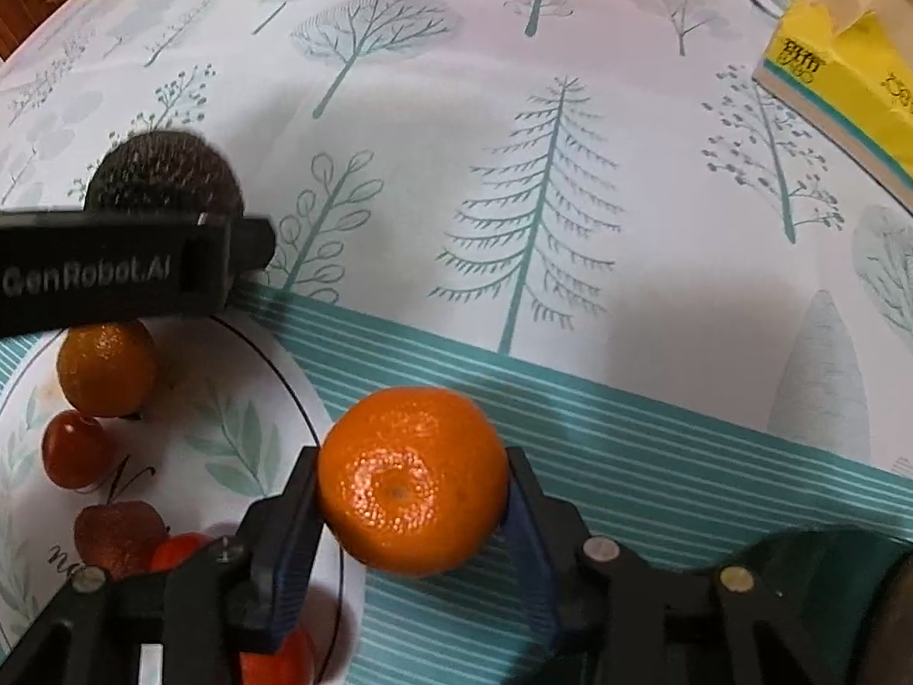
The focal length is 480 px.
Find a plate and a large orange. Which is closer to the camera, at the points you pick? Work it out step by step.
Plate: pixel (247, 398), depth ≈ 15.5 cm
Large orange: pixel (413, 476), depth ≈ 9.3 cm
Comparison: 9.3 < 15.5
Closer: large orange
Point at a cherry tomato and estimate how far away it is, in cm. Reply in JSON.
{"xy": [74, 449], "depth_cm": 13.4}
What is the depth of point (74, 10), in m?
0.365
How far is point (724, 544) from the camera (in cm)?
11.8
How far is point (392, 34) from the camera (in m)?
0.226
